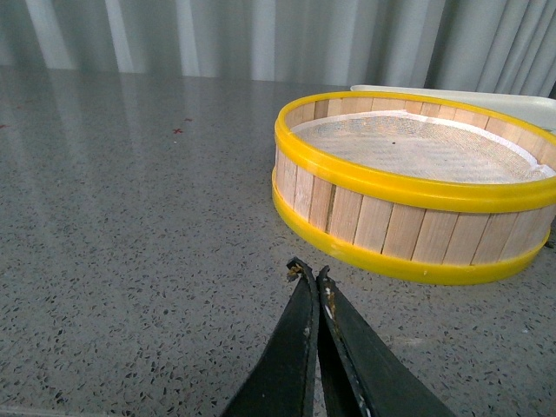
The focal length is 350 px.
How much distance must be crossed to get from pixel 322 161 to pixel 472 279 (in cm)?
11.6

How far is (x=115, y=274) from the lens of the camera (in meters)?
0.21

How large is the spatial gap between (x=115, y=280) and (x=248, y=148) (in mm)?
227

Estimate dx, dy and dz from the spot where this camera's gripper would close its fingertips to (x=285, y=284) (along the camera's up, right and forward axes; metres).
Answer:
(-0.021, -0.004, 0.106)

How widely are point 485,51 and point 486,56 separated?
0.01m

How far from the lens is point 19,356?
0.16m

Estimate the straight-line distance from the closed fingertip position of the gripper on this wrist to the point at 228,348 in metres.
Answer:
0.09

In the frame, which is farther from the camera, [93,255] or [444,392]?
[93,255]

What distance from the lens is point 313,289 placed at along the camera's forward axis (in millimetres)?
90

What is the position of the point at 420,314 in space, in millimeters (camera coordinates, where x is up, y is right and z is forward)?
(-56, 80, 192)

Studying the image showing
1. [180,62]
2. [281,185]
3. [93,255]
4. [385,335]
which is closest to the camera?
[385,335]

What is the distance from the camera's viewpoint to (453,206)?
7.14 inches

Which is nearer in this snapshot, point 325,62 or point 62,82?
point 62,82

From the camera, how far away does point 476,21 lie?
0.63m

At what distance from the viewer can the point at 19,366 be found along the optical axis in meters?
0.15

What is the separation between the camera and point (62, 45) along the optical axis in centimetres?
69.5

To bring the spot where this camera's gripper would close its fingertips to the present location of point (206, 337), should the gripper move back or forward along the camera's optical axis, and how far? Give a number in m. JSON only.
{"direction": "forward", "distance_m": 0.070}

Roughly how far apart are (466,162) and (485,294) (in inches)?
5.77

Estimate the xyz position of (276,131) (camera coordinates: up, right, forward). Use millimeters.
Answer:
(60, -1, 252)

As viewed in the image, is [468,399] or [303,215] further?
[303,215]

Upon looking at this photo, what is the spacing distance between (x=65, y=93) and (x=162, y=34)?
23.9 centimetres

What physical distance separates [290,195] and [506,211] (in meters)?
0.13

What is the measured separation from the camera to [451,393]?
0.15 m

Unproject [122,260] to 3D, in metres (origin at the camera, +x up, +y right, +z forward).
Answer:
(-0.029, -0.098, 0.218)

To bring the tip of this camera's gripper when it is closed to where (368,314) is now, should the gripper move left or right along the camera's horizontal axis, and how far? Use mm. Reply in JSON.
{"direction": "right", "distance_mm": 41}

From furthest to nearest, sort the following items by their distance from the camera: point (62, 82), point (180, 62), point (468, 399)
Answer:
point (180, 62)
point (62, 82)
point (468, 399)

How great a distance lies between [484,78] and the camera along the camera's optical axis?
690 mm
